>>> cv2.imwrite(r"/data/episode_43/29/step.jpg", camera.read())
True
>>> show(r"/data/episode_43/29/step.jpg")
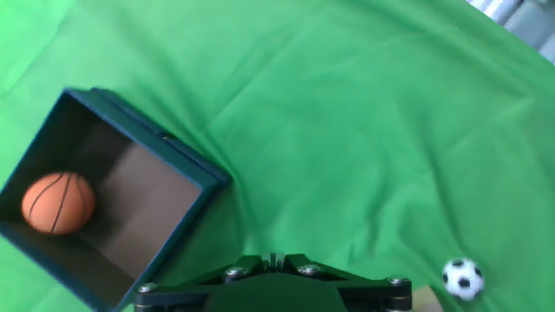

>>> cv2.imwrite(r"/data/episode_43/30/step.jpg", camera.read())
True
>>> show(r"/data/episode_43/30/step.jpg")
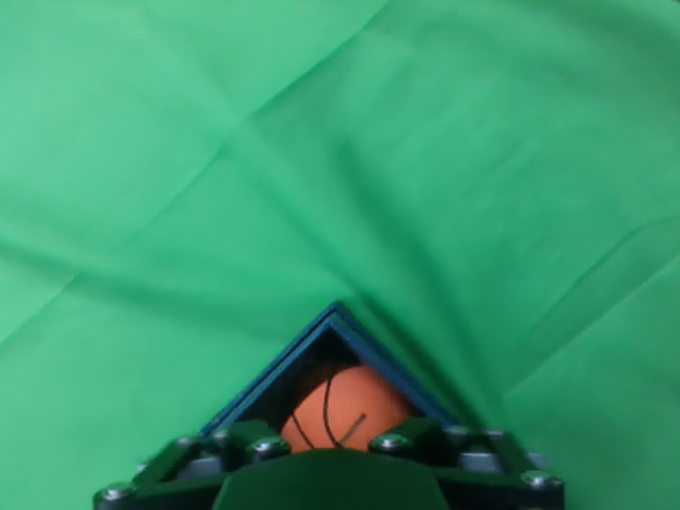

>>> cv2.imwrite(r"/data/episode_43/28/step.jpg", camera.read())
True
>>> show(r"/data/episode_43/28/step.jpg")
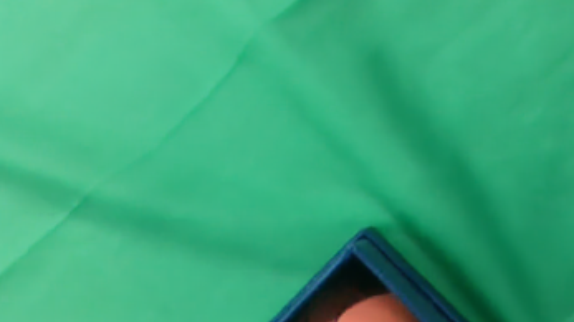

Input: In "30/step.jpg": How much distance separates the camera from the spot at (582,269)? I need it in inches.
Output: 12.0
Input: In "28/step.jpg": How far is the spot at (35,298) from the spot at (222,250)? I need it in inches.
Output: 3.5
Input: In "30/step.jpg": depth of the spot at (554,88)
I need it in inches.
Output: 12.1
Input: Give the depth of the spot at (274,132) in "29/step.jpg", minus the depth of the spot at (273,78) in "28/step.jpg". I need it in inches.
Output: 2.4
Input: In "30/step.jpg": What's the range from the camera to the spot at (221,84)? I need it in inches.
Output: 12.6
